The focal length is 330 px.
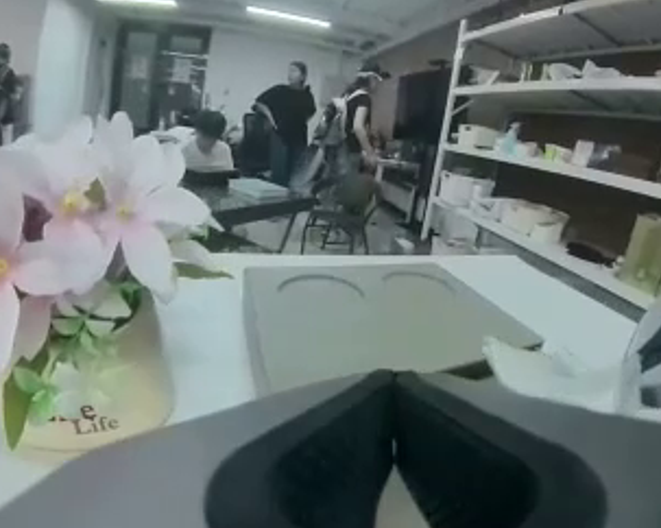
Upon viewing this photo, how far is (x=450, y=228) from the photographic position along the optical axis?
316.7cm

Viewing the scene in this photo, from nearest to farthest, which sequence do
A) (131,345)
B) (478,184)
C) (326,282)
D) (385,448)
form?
(385,448) → (131,345) → (326,282) → (478,184)

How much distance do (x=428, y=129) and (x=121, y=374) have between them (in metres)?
3.19

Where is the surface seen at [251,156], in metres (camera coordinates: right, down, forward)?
(-0.987, -1.300, 3.889)

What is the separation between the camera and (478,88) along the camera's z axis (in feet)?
6.17

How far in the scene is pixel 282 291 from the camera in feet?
1.02

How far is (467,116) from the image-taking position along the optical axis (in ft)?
7.73

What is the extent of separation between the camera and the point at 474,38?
1897mm

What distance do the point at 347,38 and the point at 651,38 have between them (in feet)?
15.97

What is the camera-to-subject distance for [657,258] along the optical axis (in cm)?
90.9

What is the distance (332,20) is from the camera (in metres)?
4.21

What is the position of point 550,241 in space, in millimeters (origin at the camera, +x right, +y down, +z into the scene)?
(1180, -97, 1533)

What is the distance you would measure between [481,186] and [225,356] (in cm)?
217.4

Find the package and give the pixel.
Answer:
[557, 372]

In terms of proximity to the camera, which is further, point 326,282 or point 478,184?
point 478,184

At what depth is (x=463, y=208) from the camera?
2.10m

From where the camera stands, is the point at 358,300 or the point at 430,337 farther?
the point at 358,300

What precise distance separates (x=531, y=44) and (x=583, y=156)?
1174 millimetres
